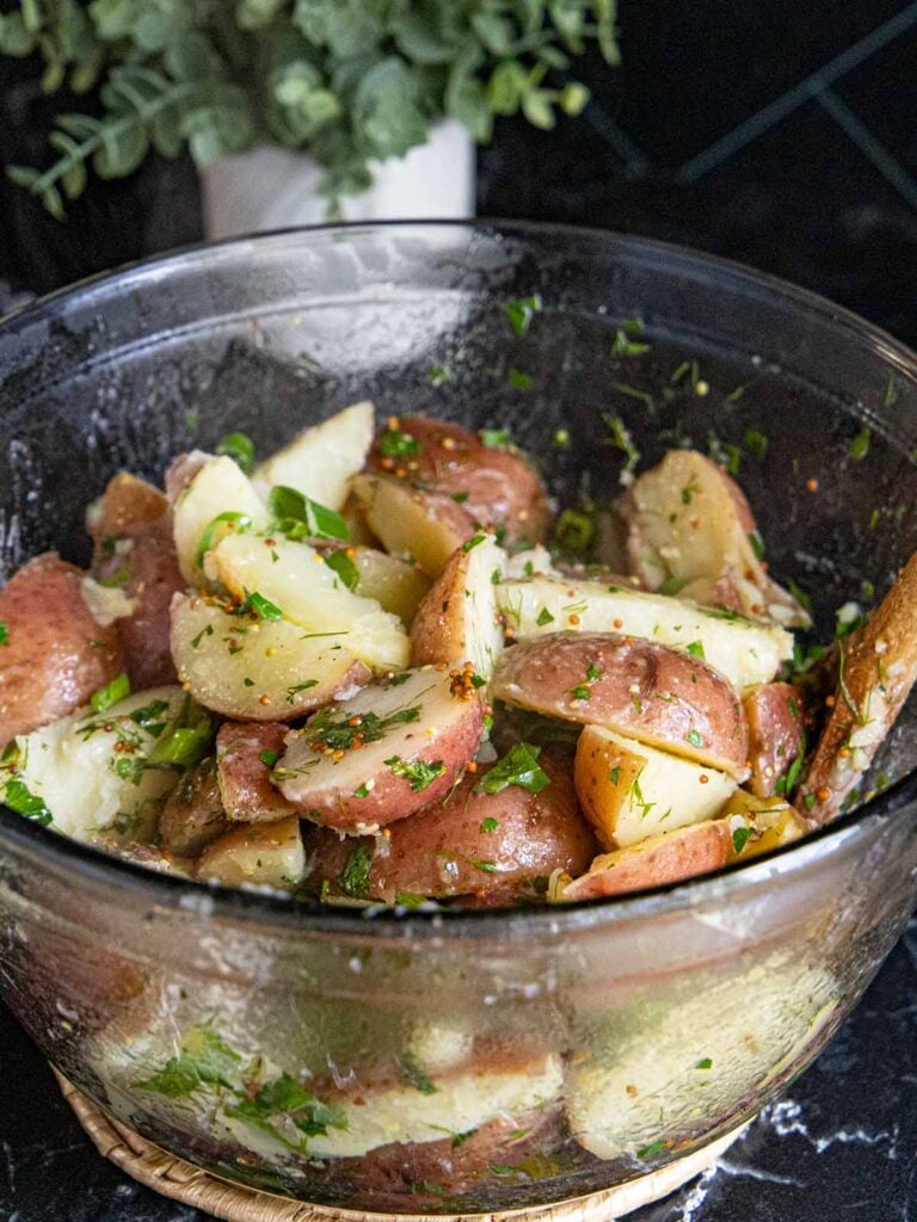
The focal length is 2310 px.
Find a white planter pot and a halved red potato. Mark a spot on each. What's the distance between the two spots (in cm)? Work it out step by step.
White planter pot: at (301, 201), depth ≈ 79.6 cm
Halved red potato: at (648, 622), depth ≈ 52.9 cm
Offset in the image plane ≈ 17.4 cm
Depth offset = 79.6 − 52.9 = 26.7 cm
Straight-line distance = √(offset in the image plane² + depth offset²) = √(17.4² + 26.7²) = 31.9 cm
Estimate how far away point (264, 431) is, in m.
0.640
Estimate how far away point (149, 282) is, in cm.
60.2
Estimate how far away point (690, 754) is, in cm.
49.5
